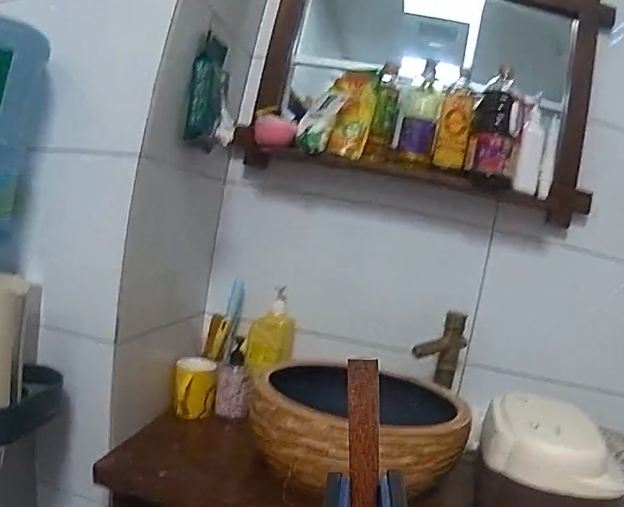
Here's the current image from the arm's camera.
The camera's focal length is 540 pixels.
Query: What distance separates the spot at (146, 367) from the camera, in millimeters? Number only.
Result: 945
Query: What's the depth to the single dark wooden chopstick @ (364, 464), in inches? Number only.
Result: 4
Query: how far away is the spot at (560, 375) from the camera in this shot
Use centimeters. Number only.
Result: 109
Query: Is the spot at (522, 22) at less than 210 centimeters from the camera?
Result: Yes
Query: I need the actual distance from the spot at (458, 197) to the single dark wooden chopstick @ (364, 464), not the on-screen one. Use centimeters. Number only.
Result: 107
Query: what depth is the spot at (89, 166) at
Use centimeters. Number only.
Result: 83
